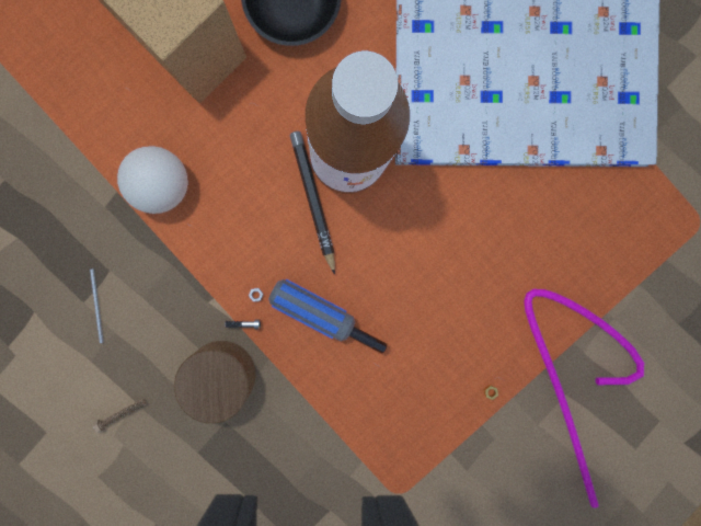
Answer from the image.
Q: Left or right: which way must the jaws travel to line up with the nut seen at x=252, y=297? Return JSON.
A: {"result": "left"}
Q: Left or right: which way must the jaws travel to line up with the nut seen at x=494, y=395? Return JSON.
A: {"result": "right"}
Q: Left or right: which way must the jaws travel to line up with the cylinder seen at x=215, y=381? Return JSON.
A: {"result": "left"}
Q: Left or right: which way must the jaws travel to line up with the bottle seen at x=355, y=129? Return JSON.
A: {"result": "right"}
